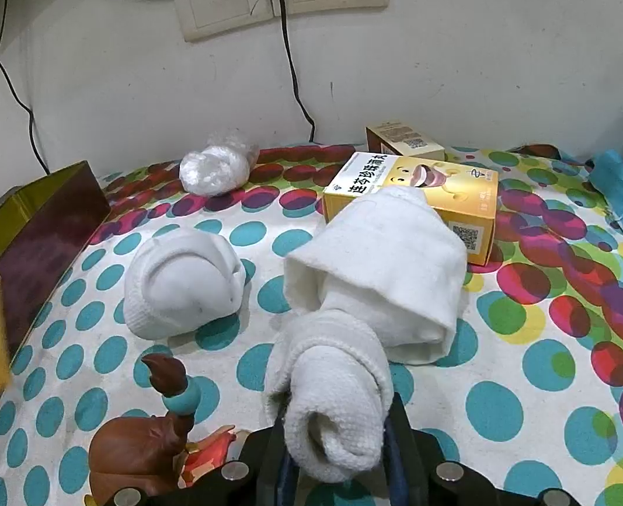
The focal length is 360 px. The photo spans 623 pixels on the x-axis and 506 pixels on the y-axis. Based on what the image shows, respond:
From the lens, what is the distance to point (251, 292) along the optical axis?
0.580 feet

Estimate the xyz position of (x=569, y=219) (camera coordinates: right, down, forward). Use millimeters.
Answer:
(158, -27, 182)

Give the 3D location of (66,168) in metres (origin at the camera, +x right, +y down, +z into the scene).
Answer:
(-0.225, -0.086, 0.270)

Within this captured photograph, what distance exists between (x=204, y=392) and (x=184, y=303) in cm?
3.8

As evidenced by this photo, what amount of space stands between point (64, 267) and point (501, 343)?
291 mm

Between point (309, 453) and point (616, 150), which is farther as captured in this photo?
point (616, 150)

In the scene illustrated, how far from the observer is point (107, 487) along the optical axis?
0.076 meters

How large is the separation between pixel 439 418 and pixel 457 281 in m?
0.050

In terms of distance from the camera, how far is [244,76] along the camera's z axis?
27.7 cm

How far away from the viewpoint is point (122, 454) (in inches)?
3.12

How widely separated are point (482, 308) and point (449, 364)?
0.034 metres

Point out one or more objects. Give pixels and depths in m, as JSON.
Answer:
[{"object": "rolled white sock", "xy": [338, 400], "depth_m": 0.078}, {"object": "folded white cloth", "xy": [391, 277], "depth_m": 0.113}, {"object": "crumpled plastic wad", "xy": [215, 168], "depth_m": 0.235}]

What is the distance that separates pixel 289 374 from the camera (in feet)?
0.306

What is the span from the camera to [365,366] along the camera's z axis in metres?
0.090

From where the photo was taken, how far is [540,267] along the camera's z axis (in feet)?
0.513

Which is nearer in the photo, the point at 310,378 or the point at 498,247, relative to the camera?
the point at 310,378

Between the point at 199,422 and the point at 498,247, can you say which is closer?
the point at 199,422

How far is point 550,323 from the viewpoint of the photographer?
0.131 metres
